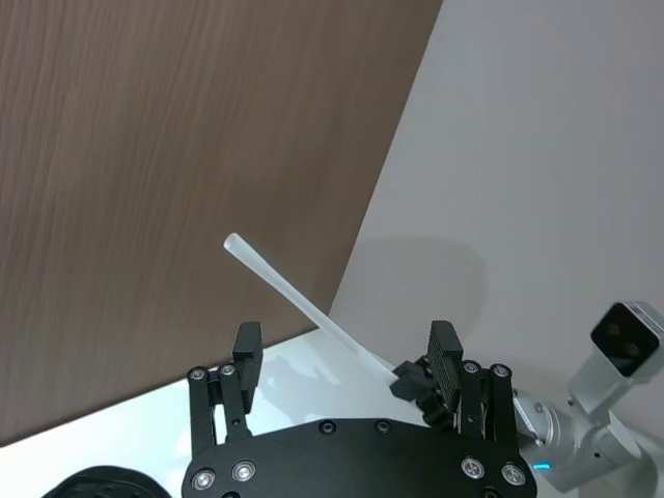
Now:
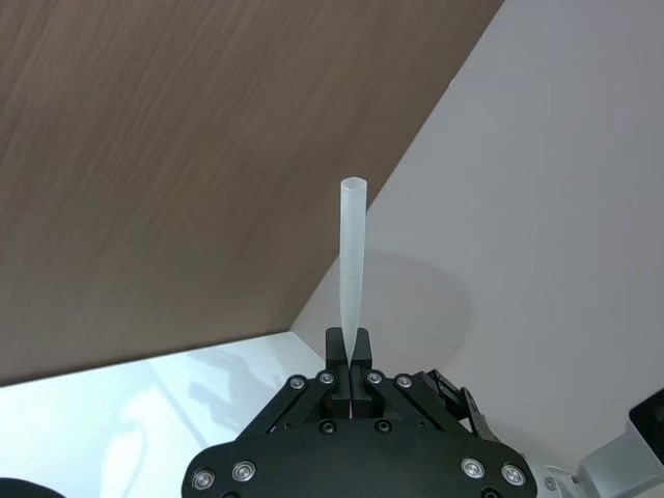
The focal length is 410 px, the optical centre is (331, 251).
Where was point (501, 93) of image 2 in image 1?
[466, 67]
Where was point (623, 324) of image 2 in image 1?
[624, 257]
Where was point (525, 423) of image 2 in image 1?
[554, 368]
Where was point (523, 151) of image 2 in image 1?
[497, 117]
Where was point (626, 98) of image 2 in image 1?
[581, 44]
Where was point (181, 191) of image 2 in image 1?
[192, 228]
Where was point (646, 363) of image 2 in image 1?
[654, 289]
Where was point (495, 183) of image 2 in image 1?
[478, 151]
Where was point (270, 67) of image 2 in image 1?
[240, 110]
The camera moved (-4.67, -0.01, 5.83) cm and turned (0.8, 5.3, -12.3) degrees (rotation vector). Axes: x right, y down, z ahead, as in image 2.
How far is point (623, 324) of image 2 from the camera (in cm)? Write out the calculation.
In image 1: (624, 257)
Lens distortion: small
Without the rotation = (624, 257) rotated by (-0.8, -5.3, 12.3) degrees = (563, 317)
Parallax in x = 563 - 623 = -60 px
Pixels from centre = 563 - 331 = 232 px
Depth = (focal length * move right - pixels from centre * move ahead) / parallax = (410 * (-4.67) - 232 * 5.83) / (-60) = (-1914.7 - 1352.56) / (-60) = -3267.26 / (-60) = 54.5 cm
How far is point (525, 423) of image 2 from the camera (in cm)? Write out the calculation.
In image 1: (554, 368)
Lens distortion: small
Without the rotation = (554, 368) rotated by (-0.8, -5.3, 12.3) degrees = (479, 409)
Parallax in x = 479 - 525 = -46 px
Pixels from centre = 479 - 331 = 148 px
Depth = (focal length * move right - pixels from centre * move ahead) / parallax = (410 * (-4.67) - 148 * 5.83) / (-46) = (-1914.7 - 862.84) / (-46) = -2777.54 / (-46) = 60.4 cm
